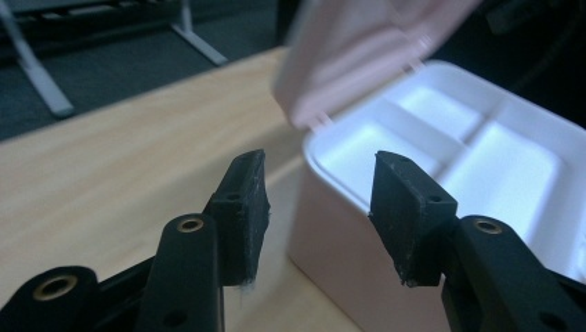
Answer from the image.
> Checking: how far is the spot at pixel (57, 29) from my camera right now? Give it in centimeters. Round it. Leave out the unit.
164
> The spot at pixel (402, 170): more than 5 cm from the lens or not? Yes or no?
Yes
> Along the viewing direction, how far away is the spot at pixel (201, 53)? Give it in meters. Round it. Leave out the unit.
1.70
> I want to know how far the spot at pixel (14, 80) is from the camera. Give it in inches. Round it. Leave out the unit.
52
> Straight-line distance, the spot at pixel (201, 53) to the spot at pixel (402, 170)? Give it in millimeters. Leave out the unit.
1829
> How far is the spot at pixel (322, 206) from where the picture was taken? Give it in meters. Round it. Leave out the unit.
0.19
